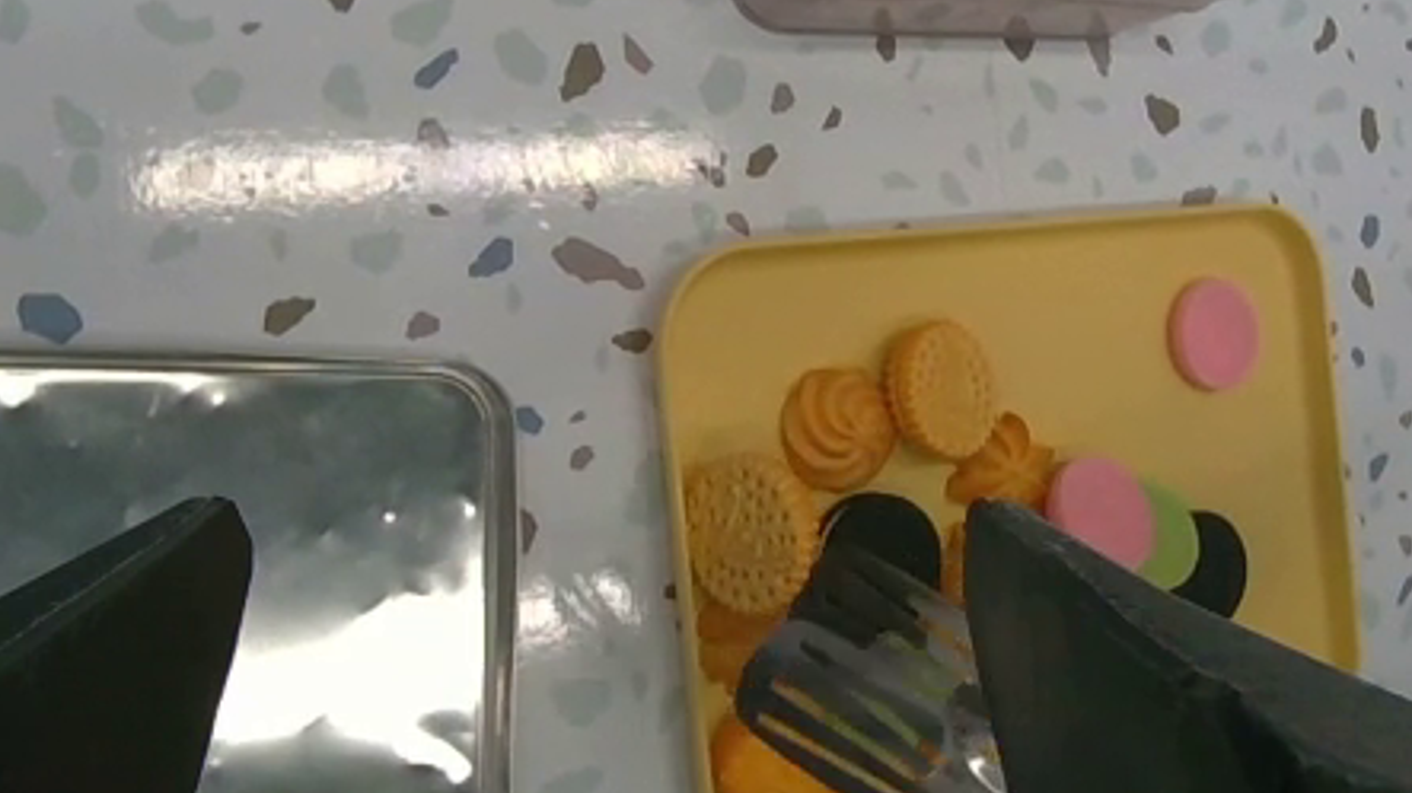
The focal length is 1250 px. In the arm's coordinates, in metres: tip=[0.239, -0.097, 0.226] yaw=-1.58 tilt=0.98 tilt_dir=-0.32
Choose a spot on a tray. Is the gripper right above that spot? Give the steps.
Tray: pixel (1062, 291)
Spot straight below the gripper: (304, 454)
Gap right in the picture ≈ 0.274 m
Gap up in the picture ≈ 0.056 m
Picture right, in the arm's axes = (cos(yaw), sin(yaw)) = (cos(-1.58), sin(-1.58)) = (-0.009, -1.000)
Picture up, in the arm's axes = (-sin(yaw), cos(yaw)) = (1.000, -0.009)
Move = gap right × picture right + gap up × picture up = 0.274 × (-0.009, -1.000) + 0.056 × (1.000, -0.009) = (0.054, -0.275) m
New position = tip + move = (0.239, -0.097) + (0.054, -0.275) = (0.293, -0.372) m
Length of the move = √(0.054² + (-0.275)²) = 0.280 m
Lined up (within 0.02 m)? 0.280 ≥ 0.02, so no
